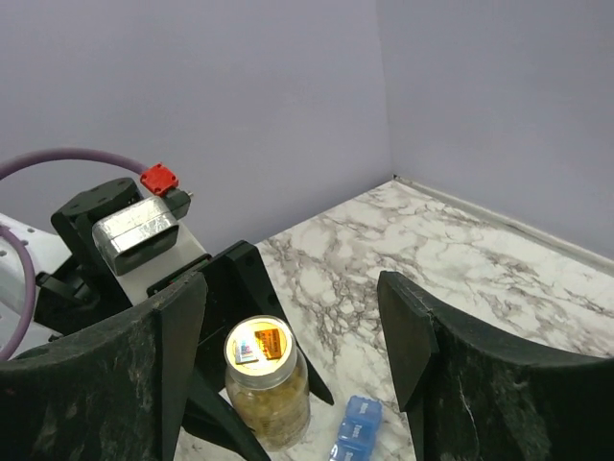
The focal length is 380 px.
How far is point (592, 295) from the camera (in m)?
0.541
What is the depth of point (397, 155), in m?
0.957
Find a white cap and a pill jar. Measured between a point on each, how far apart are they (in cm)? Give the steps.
White cap: pixel (261, 345), depth ≈ 20.8 cm
Pill jar: pixel (267, 386), depth ≈ 20.3 cm
Offset in the image plane ≈ 2.1 cm
Depth offset = 20.8 − 20.3 = 0.5 cm
Distance = √(offset in the image plane² + depth offset²) = √(2.1² + 0.5²) = 2.2 cm
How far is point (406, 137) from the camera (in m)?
0.903
